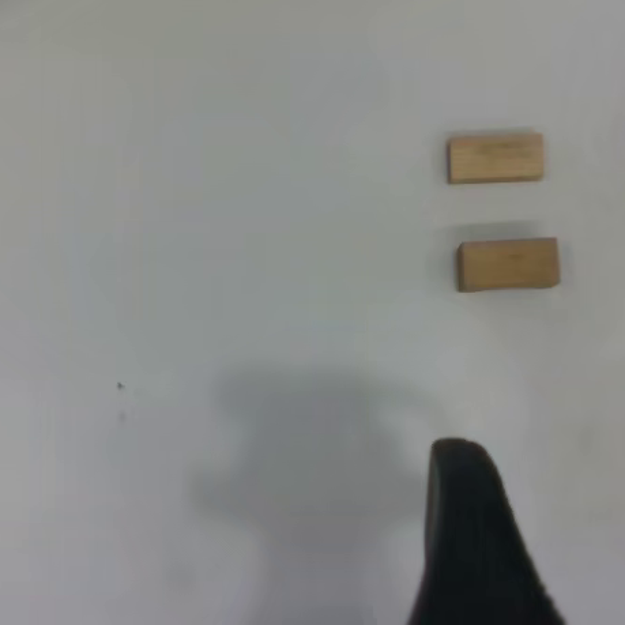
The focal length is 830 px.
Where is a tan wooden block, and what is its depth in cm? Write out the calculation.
Location: (515, 263)
Endpoints: (458, 267), (559, 262)
Span in pixels = √((559 − 458)² + (267 − 262)²) = 101 px
Actual span ≈ 6.4 cm
Depth = focal length × actual span / span in pixels = 830 × 6.4 / 101 = 52.6 cm
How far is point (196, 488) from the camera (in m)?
0.571
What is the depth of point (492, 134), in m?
0.590
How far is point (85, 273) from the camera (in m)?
0.598
